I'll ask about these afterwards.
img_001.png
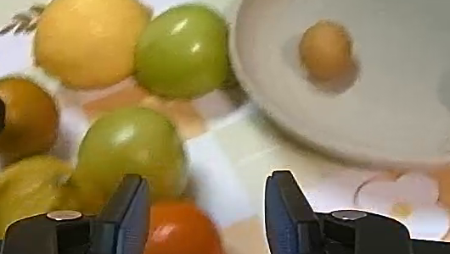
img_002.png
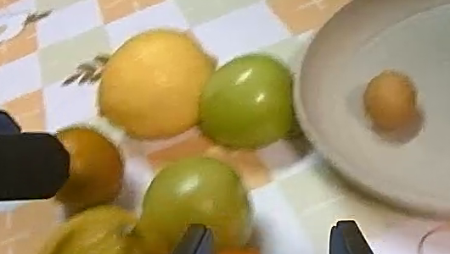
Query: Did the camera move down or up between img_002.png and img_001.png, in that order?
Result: down
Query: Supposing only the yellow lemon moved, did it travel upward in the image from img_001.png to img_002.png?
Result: no
